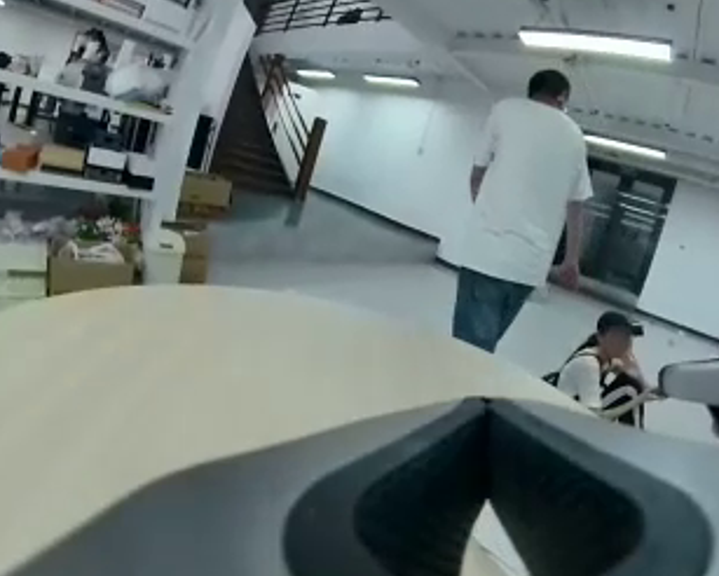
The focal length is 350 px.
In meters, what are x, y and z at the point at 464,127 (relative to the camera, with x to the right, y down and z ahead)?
(1.297, -2.120, 4.192)

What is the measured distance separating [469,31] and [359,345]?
3.984m

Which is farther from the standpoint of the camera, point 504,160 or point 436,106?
point 436,106

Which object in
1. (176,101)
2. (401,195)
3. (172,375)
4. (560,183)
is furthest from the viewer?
(401,195)

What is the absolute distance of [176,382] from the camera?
46.4 cm

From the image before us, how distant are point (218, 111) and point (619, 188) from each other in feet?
18.596

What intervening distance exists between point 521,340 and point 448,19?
11.530 feet

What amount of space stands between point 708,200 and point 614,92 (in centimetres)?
233.6

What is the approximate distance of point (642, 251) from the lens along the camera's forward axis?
404.4 centimetres

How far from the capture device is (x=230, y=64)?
12.927 ft

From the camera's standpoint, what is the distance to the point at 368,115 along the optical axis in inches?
204.26

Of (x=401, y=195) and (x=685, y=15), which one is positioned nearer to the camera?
(x=685, y=15)

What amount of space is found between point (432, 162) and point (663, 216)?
3593 mm

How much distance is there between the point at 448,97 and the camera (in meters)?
4.279

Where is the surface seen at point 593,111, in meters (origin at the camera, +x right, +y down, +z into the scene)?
(3.190, -2.508, 3.793)

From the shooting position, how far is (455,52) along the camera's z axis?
3.377 metres

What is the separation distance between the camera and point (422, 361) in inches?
26.31

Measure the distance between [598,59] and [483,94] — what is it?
1910 millimetres

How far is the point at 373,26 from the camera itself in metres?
4.206

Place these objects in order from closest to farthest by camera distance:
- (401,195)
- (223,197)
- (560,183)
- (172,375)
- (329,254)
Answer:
(172,375)
(560,183)
(223,197)
(329,254)
(401,195)

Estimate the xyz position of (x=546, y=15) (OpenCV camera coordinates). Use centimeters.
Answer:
(145.5, -236.8, 216.5)

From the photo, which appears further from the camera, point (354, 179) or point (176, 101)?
point (354, 179)

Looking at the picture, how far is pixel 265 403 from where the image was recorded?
18.56 inches
